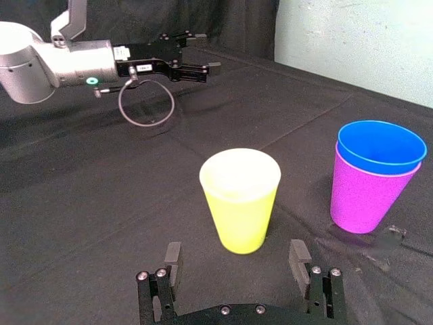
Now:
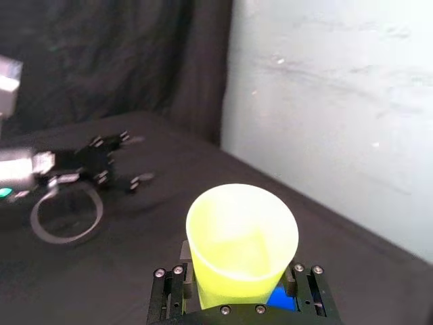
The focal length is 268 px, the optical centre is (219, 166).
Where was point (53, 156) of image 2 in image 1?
[128, 49]
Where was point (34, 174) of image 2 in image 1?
[115, 62]
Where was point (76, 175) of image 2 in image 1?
[151, 64]
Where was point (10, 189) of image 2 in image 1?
[96, 79]
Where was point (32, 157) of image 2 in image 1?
[112, 47]
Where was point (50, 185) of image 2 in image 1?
[129, 73]
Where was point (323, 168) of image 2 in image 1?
[389, 80]
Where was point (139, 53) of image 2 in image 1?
out of view
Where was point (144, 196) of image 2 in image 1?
[207, 100]
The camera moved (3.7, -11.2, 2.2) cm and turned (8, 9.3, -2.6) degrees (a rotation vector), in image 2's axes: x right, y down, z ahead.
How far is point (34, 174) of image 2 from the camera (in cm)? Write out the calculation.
Same point in image 1: (115, 62)
Lens distortion: small
With the camera's turn undone = (115, 62) rotated by (-8, -9.3, 2.6) degrees = (72, 91)
Shift in y = 91 - 174 = -83 px
Pixels from centre = 91 - 166 = -75 px
Depth = (focal length * move down - pixels from centre * move ahead) / shift = (268 * (-11.2) - (-75) * 2.2) / (-83) = (-3001.6 - (-165)) / (-83) = -2836.6 / (-83) = 34.2 cm
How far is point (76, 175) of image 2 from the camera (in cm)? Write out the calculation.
Same point in image 1: (151, 64)
Lens distortion: small
With the camera's turn undone = (151, 64) rotated by (-8, -9.3, 2.6) degrees = (110, 97)
Shift in y = 97 - 175 = -78 px
Pixels from centre = 97 - 166 = -69 px
Depth = (focal length * move down - pixels from centre * move ahead) / shift = (268 * (-11.2) - (-69) * 2.2) / (-78) = (-3001.6 - (-151.8)) / (-78) = -2849.8 / (-78) = 36.5 cm
